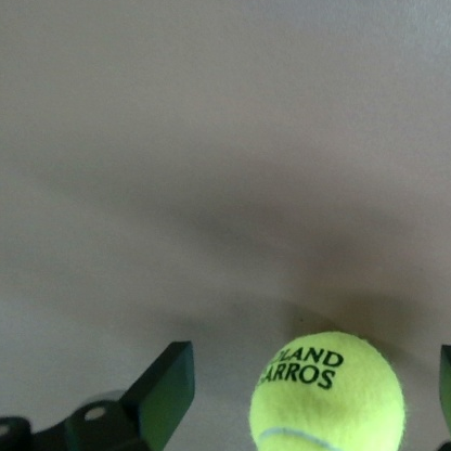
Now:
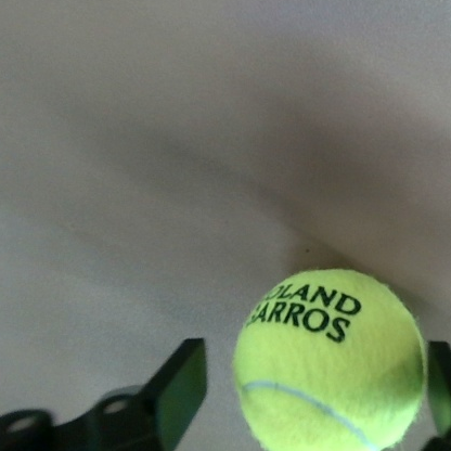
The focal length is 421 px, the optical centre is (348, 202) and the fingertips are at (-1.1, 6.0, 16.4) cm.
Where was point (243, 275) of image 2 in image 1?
[252, 347]
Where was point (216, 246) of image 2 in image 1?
[228, 325]
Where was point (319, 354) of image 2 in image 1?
[314, 400]
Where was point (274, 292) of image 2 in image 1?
[277, 356]
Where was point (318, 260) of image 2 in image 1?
[311, 327]
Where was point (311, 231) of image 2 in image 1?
[303, 304]
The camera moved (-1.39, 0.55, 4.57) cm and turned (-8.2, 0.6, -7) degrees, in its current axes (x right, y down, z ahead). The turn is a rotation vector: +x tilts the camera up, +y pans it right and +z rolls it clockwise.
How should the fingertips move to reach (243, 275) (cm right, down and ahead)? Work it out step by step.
In image 1: (252, 347)
Lens distortion: small
Without the rotation = (252, 347) rotated by (8.2, -0.6, 7) degrees = (238, 270)
Parallax in x = 238 - 243 = -5 px, too small to triangulate
Estimated depth ≈ 17.9 cm
Right of the camera = (x - centre x) * depth / focal length = (243 - 348) * 17.9 / 421 = -4.5 cm
Down from the camera = (y - centre y) * depth / focal length = (275 - 202) * 17.9 / 421 = 3.1 cm
Offset = (right, down, depth) - fingertips = (-4.5, 3.1, 17.9) - (-1.1, 6.0, 16.4) = (-3.4, -2.9, 1.5) cm
Between the fingers? no
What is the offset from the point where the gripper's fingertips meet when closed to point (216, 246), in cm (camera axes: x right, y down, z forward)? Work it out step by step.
In image 1: (228, 325)
Lens distortion: small
Without the rotation = (228, 325) rotated by (8.2, -0.6, 7) degrees = (217, 247)
Parallax in x = 217 - 216 = 1 px, too small to triangulate
Estimated depth ≈ 17.6 cm
Right of the camera = (x - centre x) * depth / focal length = (216 - 348) * 17.6 / 421 = -5.5 cm
Down from the camera = (y - centre y) * depth / focal length = (246 - 202) * 17.6 / 421 = 1.8 cm
Offset = (right, down, depth) - fingertips = (-5.5, 1.8, 17.6) - (-1.1, 6.0, 16.4) = (-4.4, -4.2, 1.2) cm
Between the fingers? no
